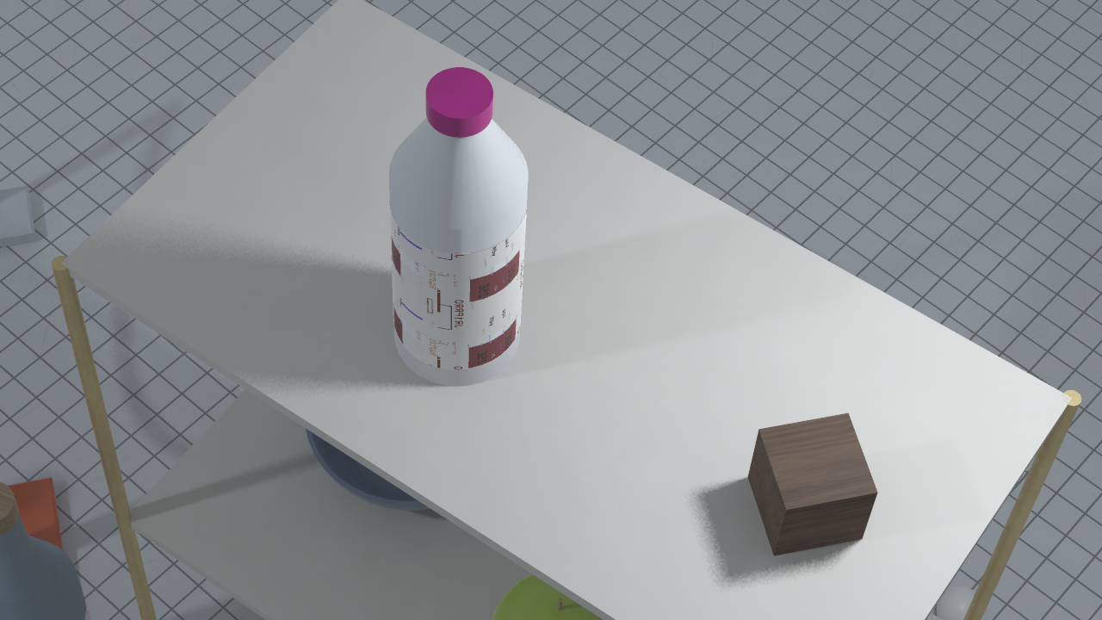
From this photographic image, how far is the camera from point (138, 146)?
1.859m

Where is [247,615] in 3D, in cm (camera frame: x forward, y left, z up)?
(159.7, 22.8, -22.9)

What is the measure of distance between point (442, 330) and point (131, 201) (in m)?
0.210

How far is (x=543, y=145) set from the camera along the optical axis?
3.845 feet

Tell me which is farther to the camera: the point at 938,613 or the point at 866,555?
the point at 938,613

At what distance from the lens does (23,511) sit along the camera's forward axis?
64.23 inches

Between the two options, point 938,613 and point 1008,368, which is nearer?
point 1008,368

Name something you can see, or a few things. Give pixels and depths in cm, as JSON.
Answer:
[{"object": "bottle", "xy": [457, 236], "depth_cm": 97.6}]

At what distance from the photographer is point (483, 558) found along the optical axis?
1328mm

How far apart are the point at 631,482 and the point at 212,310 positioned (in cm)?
23.6

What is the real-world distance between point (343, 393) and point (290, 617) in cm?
27.4

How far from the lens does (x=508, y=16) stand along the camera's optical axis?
1966 mm

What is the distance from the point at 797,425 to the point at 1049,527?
72.2 cm

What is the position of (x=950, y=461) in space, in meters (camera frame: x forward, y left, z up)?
(1.066, -0.200, -0.076)

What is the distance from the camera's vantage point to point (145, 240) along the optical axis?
1.124 metres

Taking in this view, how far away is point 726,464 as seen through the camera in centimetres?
106.0

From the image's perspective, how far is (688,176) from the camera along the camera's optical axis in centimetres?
186.7

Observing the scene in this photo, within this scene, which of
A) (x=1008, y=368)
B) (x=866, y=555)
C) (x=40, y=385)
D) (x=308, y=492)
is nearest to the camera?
(x=866, y=555)
